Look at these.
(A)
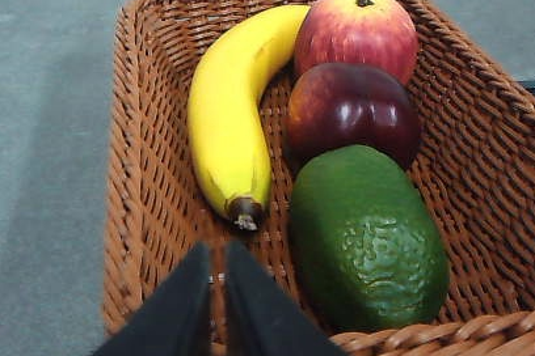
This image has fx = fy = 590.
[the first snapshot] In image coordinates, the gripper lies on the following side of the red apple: left.
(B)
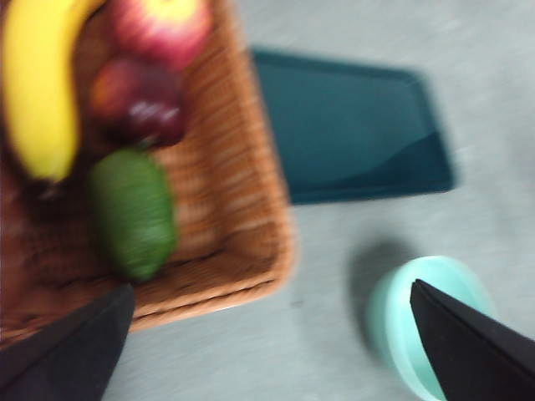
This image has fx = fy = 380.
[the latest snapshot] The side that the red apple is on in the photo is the left.
